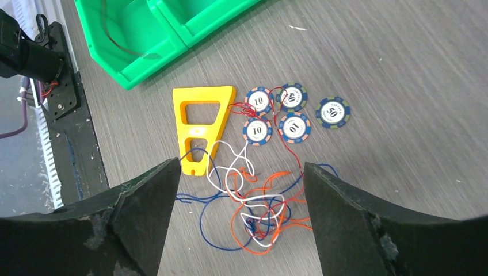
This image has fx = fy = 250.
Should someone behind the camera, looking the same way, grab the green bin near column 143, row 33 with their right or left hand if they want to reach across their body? right
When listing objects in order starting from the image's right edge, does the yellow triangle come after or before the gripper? after
